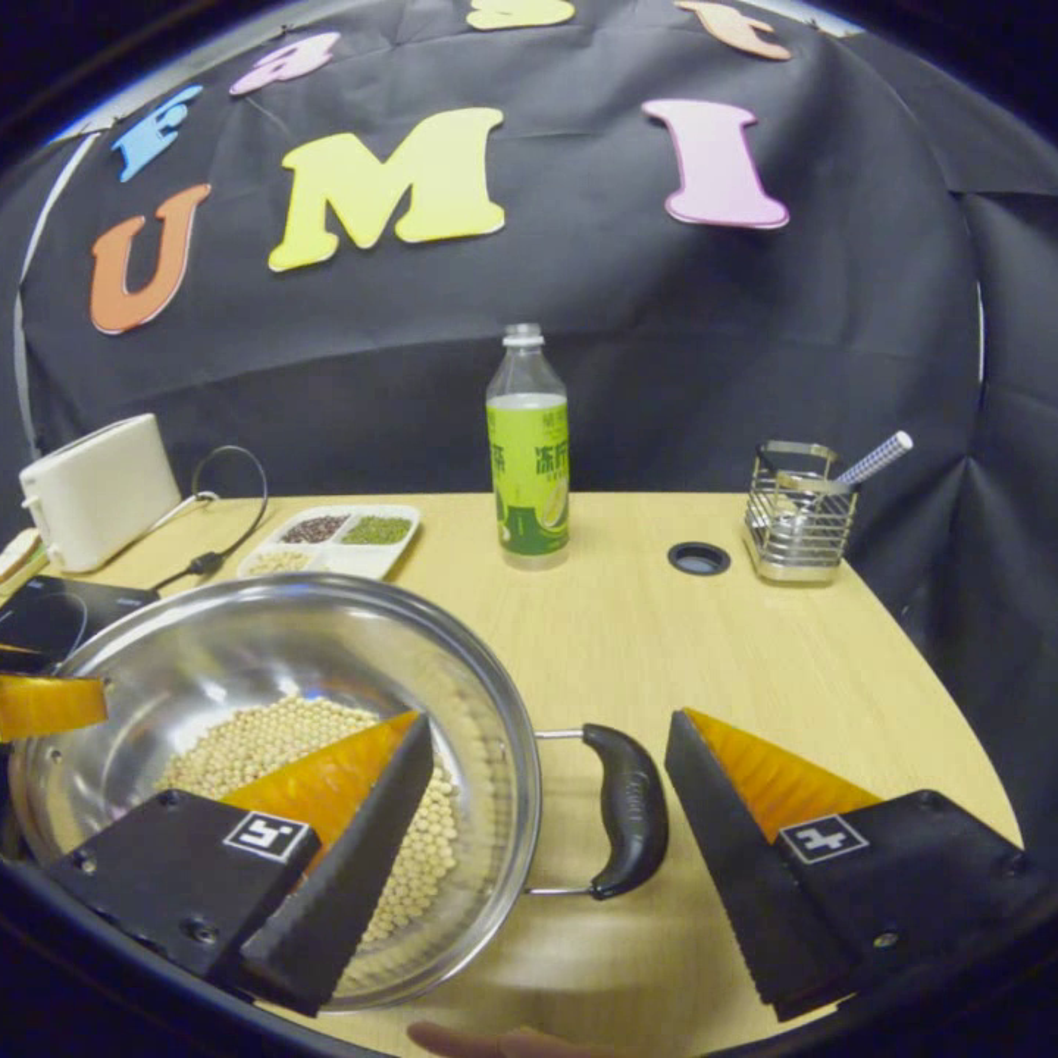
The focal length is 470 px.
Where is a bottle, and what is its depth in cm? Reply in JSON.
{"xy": [526, 398], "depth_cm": 33.2}
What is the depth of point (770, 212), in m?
0.43
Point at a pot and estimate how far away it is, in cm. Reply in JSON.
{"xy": [338, 637], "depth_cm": 24.5}
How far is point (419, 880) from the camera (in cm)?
14.3
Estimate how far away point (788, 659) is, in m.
0.28
